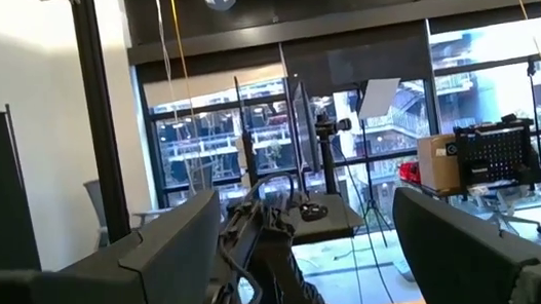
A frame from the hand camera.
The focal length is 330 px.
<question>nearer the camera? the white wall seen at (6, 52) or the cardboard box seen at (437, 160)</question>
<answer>The cardboard box, by the look of it.</answer>
